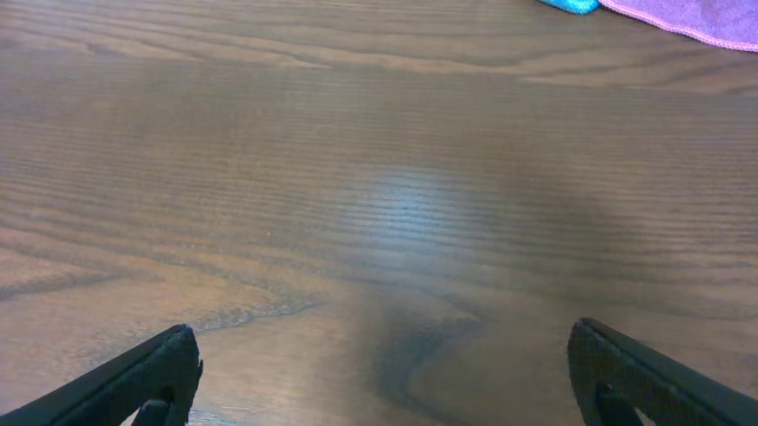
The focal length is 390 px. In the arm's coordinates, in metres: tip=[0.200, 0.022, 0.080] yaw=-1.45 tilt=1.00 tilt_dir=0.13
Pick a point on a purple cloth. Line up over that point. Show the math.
Purple cloth: pixel (717, 21)
Spot straight below the gripper: (380, 400)
Error right in the picture ≈ 0.258 m
Error up in the picture ≈ 0.260 m
Picture right, in the arm's axes = (cos(yaw), sin(yaw)) = (cos(-1.45), sin(-1.45)) = (0.121, -0.993)
Picture up, in the arm's axes = (-sin(yaw), cos(yaw)) = (0.993, 0.121)
Move = error right · picture right + error up · picture up = 0.258 · (0.121, -0.993) + 0.260 · (0.993, 0.121) = (0.289, -0.225) m
Goal = tip + move = (0.200, 0.022) + (0.289, -0.225) = (0.489, -0.203) m
Length of the move = √(0.289² + (-0.225)²) = 0.366 m
Lined up before moving (within 0.02 m)? 0.366 ≥ 0.02, so no
